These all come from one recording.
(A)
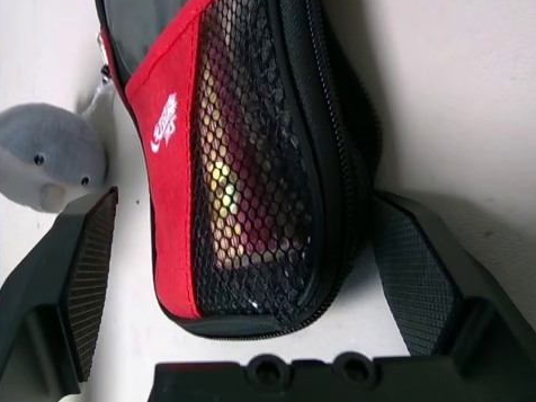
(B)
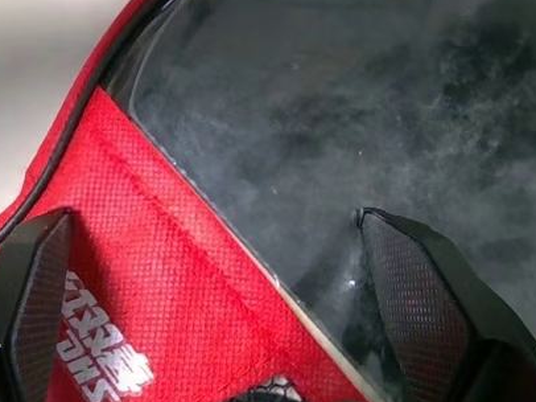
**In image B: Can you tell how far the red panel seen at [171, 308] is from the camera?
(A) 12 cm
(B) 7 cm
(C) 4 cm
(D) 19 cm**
A

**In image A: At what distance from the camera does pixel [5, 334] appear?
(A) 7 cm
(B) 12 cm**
A

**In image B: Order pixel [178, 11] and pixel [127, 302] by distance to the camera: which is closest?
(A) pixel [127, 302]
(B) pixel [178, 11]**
A

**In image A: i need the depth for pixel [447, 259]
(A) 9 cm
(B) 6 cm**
A

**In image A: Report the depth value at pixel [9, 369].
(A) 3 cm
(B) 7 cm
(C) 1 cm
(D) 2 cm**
B

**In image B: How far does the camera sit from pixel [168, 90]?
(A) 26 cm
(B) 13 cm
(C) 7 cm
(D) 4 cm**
B

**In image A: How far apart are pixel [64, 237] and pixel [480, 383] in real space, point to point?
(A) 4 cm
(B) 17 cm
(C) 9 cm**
C

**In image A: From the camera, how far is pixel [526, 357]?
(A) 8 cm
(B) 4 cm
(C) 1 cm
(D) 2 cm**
A

